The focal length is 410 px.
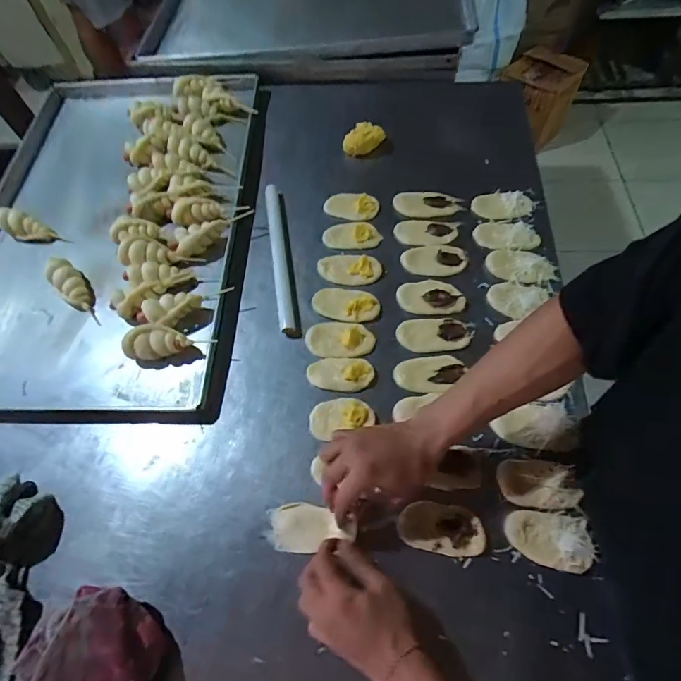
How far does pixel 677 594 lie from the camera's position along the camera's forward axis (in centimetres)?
41.5

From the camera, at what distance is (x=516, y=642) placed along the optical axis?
43.7cm

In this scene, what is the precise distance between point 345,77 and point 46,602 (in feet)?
3.249

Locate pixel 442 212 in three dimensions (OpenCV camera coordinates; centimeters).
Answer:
(17.1, -21.5, 69.5)

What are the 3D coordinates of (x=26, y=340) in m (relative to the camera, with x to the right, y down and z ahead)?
(-0.486, -0.001, 0.639)

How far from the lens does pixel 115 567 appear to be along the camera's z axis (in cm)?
48.1

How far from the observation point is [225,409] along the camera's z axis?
1.842ft

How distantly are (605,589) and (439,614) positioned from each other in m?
0.179

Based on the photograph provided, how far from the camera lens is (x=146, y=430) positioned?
557 mm

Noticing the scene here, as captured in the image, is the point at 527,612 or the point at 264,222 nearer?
the point at 527,612

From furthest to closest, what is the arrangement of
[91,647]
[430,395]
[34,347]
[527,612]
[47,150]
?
1. [47,150]
2. [34,347]
3. [430,395]
4. [527,612]
5. [91,647]

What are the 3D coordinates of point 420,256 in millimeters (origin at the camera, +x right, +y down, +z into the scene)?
(125, -131, 644)

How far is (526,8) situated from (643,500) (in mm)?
1870

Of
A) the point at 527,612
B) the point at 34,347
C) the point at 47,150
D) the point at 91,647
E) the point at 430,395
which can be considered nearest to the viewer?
the point at 91,647

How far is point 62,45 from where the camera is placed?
2.133 meters

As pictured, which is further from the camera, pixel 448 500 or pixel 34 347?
pixel 34 347

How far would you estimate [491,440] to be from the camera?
0.520 meters

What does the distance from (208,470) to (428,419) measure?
28.8 centimetres

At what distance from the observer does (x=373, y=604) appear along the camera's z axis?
394 millimetres

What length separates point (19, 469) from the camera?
542 millimetres

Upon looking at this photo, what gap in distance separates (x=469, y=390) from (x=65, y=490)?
51.3 centimetres

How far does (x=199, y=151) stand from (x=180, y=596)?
69.8 centimetres

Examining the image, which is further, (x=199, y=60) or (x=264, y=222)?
(x=199, y=60)
